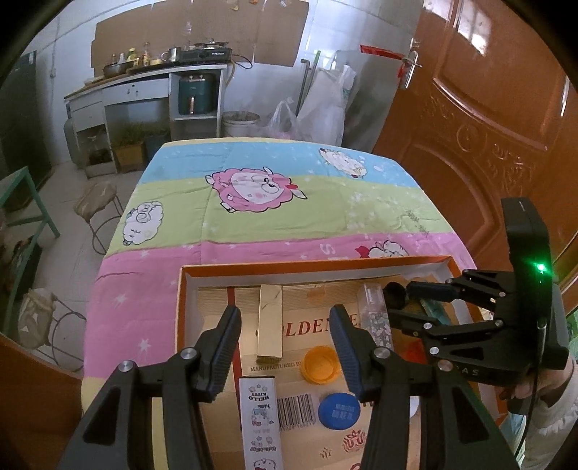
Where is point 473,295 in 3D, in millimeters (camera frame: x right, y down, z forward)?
(177, 40, 152)

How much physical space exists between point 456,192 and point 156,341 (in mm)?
766

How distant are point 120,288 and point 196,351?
0.14 metres

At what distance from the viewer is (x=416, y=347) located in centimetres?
16.5

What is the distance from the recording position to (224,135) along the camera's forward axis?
1.37 metres

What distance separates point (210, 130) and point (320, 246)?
4.745 feet

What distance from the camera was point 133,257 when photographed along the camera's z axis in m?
0.18

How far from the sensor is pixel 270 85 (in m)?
1.38

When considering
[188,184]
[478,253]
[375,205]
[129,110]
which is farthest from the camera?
[129,110]

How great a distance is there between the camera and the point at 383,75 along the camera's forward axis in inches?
37.69

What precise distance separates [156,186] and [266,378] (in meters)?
0.28

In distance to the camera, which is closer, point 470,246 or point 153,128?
point 470,246

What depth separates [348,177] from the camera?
35.1 cm

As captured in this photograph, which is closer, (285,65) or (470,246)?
(470,246)

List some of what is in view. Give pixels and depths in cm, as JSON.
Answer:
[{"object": "gold box", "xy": [270, 322], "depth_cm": 15.5}]

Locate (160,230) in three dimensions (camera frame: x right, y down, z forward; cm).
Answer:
(-13.7, -2.5, 21.3)

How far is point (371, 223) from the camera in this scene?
0.926 feet

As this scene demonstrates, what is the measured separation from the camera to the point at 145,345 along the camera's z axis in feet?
0.45
